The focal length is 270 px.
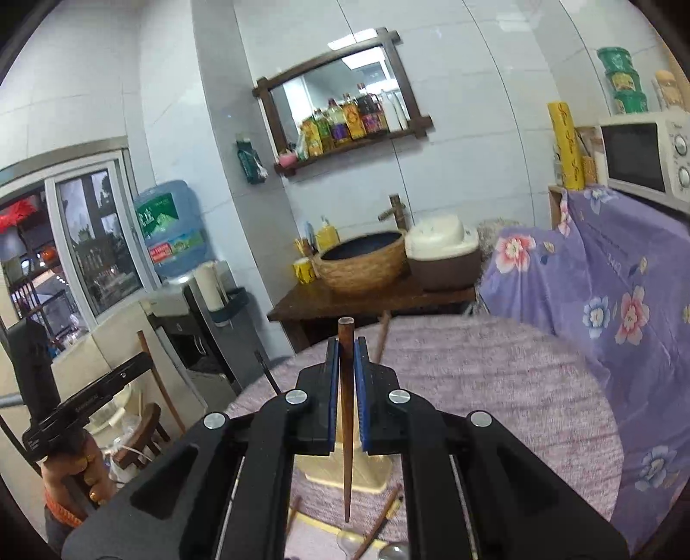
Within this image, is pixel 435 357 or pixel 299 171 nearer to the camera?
pixel 435 357

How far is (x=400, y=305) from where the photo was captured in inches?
32.52

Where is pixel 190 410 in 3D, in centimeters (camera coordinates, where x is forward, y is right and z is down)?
(103.7, -77.6, 66.0)

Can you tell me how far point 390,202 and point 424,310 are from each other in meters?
0.563

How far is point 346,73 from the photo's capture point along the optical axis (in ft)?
3.144

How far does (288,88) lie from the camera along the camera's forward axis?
3.474ft

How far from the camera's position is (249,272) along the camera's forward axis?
1057 mm

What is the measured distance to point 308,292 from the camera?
112.7 centimetres

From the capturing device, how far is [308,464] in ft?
0.948

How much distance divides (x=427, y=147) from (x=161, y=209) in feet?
3.659

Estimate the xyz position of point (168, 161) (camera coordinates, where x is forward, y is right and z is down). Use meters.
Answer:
(0.959, -0.839, -0.552)

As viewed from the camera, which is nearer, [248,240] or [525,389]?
[525,389]

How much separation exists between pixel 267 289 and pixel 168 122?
3.117 feet

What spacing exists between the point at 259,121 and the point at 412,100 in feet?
2.465

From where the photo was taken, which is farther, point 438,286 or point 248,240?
point 248,240

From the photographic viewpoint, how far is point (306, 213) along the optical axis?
130.6 cm

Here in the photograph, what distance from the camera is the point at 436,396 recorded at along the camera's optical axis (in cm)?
42.3
